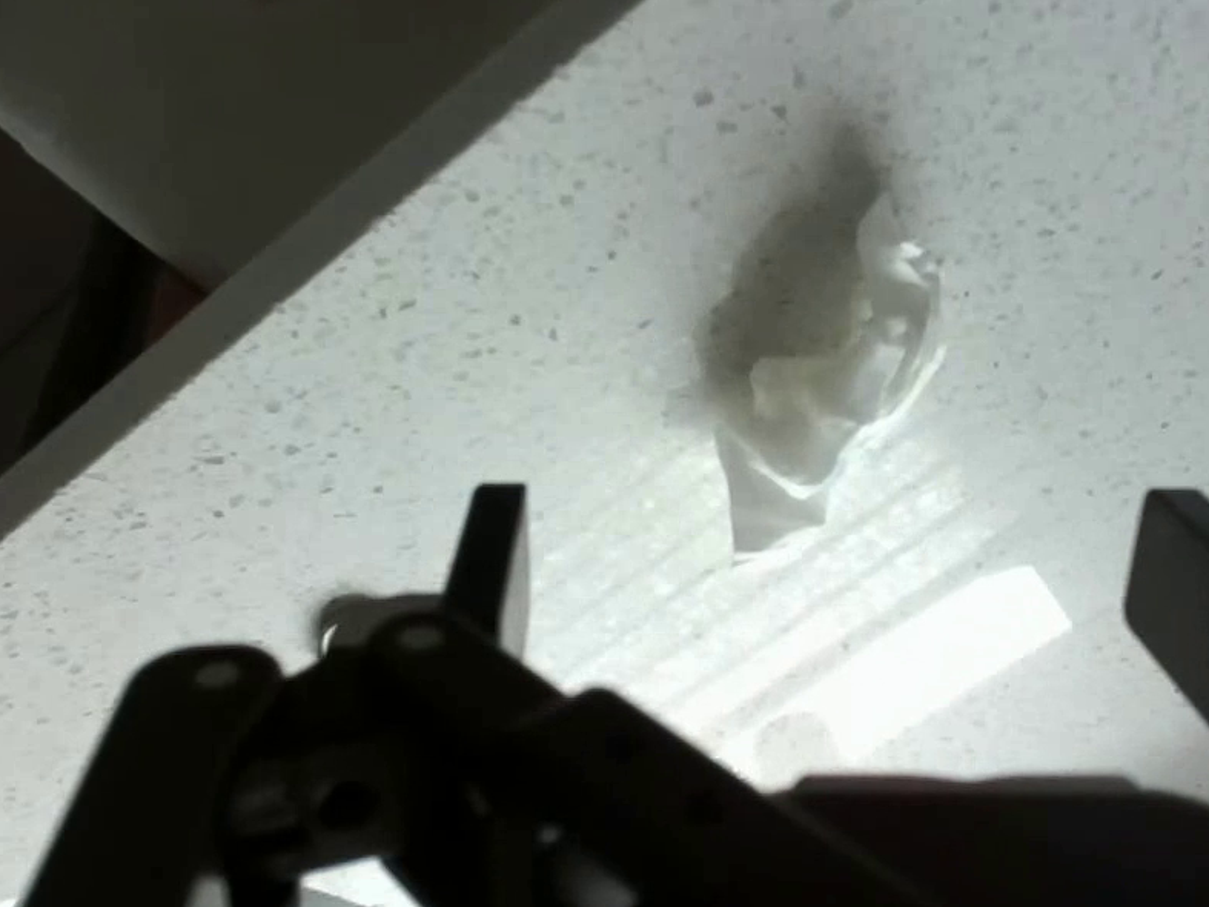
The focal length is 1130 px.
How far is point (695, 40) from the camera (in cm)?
26.4
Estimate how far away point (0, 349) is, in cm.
47.3
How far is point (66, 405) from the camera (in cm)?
40.5
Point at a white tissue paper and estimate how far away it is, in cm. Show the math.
Pixel: (793, 435)
Edges: (731, 523), (928, 254)
Size in pixels = sqrt((928 - 731)^2 + (523 - 254)^2) = 333 px
True size: about 9.2 cm
Depth = focal length * true size / size in pixels = 1130 * 9.2 / 333 = 31.2 cm
